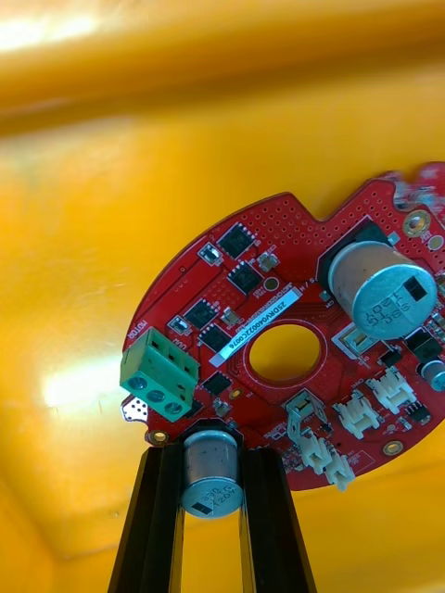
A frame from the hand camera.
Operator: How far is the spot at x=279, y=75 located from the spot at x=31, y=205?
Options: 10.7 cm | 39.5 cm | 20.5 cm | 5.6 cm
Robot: 10.7 cm
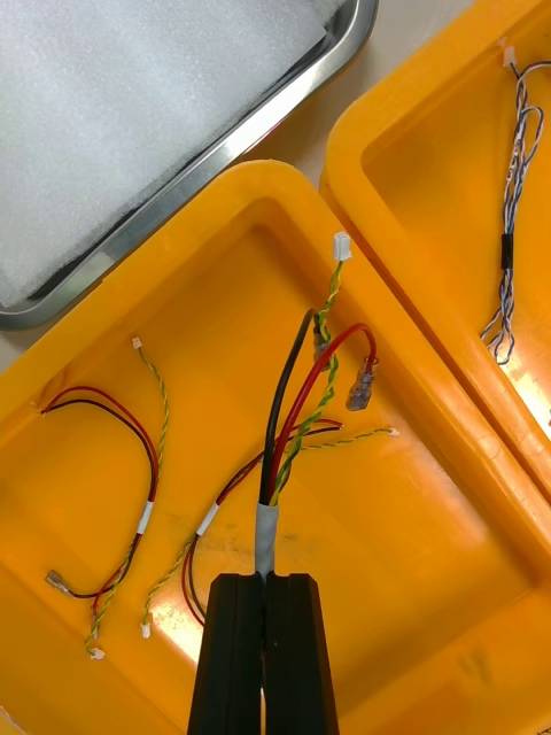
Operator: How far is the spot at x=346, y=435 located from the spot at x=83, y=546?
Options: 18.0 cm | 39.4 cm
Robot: 18.0 cm
